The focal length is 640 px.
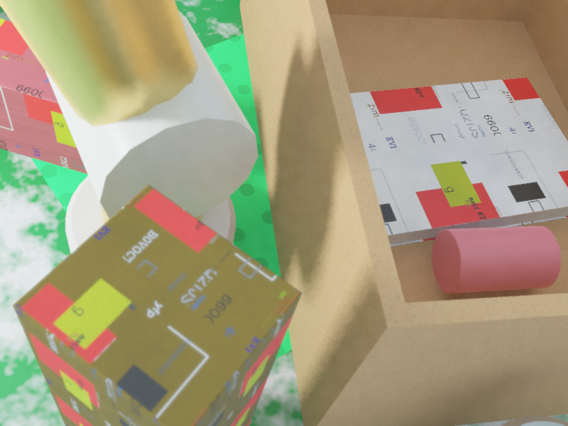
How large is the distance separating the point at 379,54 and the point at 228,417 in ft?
1.388

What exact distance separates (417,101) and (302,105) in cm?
19.4

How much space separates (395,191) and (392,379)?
0.656 ft

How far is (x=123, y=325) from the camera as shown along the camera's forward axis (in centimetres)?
20.4

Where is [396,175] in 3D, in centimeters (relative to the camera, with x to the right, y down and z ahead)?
(8.6, -2.9, 48.6)

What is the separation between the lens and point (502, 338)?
276 mm

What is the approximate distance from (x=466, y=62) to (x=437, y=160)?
0.152 metres

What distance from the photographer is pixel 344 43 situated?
1.935 ft

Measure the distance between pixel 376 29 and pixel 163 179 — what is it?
0.368 meters

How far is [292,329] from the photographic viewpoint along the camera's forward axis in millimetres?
415

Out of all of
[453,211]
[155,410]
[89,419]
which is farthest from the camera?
[453,211]

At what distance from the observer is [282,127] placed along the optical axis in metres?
0.425

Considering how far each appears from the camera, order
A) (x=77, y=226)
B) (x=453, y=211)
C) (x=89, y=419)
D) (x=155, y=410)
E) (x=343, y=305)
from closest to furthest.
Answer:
(x=155, y=410), (x=89, y=419), (x=343, y=305), (x=77, y=226), (x=453, y=211)

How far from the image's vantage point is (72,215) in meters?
0.407

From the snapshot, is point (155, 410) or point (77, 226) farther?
point (77, 226)

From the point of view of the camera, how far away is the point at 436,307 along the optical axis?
255mm

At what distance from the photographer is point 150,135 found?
281 millimetres

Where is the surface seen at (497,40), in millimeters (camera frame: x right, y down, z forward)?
(210, -170, 628)

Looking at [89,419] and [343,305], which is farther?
[343,305]

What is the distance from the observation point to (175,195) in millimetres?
327

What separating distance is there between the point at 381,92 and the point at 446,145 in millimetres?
71

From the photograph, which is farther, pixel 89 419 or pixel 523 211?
pixel 523 211

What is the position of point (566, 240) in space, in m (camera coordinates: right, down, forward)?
(0.222, 0.022, 0.501)
